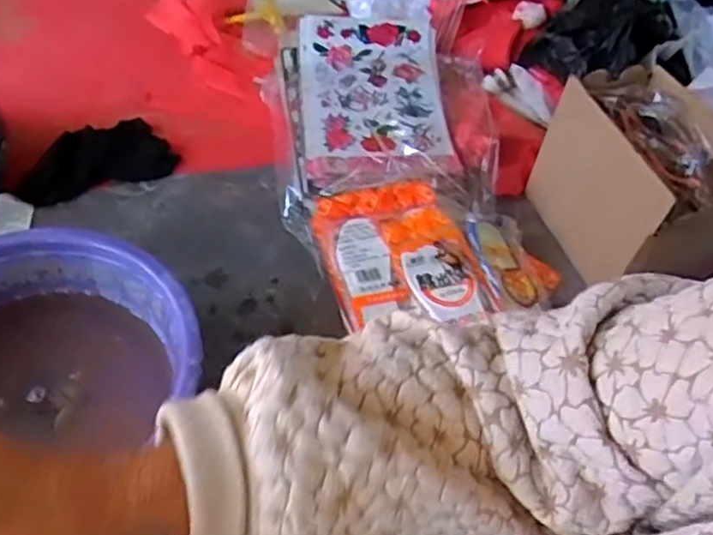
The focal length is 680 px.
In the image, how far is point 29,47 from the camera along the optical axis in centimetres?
100.2

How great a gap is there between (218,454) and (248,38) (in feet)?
2.77

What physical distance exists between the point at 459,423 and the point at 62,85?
871 millimetres

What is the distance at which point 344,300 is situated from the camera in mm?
720

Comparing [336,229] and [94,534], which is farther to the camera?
[336,229]

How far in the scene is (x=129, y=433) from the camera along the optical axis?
63.1cm

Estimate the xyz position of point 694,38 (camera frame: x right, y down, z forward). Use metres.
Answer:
(0.489, -0.332, 1.014)

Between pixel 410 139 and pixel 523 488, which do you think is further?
pixel 410 139

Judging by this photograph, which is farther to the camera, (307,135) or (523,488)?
(307,135)

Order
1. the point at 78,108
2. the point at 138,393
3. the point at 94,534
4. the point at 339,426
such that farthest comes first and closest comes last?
the point at 78,108
the point at 138,393
the point at 339,426
the point at 94,534

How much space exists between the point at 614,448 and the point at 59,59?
0.97 meters

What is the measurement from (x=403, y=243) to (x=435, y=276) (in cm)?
5.9

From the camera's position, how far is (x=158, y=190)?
823 millimetres

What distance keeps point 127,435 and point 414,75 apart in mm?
592

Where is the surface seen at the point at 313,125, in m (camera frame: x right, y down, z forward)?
(-0.055, -0.179, 0.861)

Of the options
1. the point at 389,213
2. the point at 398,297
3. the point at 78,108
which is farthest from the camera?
the point at 78,108

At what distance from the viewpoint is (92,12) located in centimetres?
105.0

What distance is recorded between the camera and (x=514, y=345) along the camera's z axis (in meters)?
0.30

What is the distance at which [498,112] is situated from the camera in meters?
0.94

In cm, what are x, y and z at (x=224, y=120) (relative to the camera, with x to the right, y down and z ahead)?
(-17.8, -19.8, 91.6)

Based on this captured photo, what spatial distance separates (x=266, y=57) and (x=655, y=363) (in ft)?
2.76

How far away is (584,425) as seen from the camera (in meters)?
0.27

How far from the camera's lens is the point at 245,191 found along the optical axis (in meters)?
0.84
